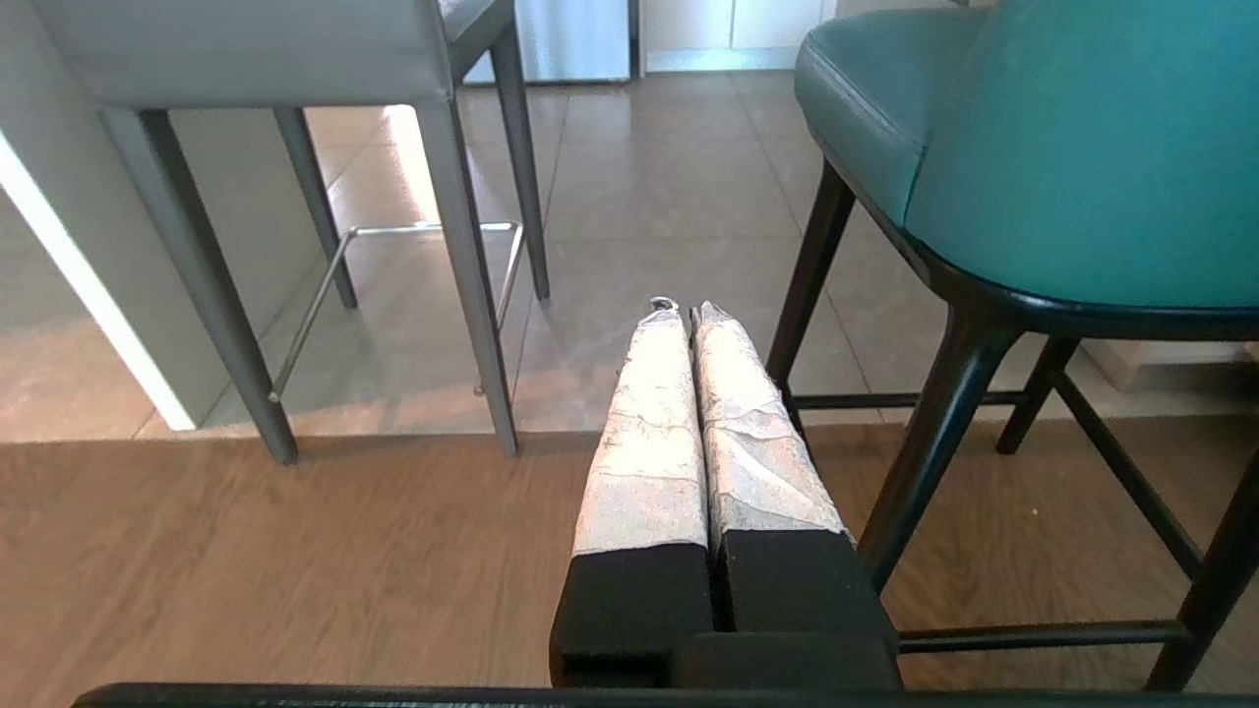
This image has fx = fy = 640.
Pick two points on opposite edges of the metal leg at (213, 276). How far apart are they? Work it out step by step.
True size ≈ 49.0 cm
Edge pixels: (132, 112), (294, 440)
Size in pixels = √((294 - 132)² + (440 - 112)²) = 366 px
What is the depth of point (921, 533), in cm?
87.1
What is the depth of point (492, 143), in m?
1.918
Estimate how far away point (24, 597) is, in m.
0.811
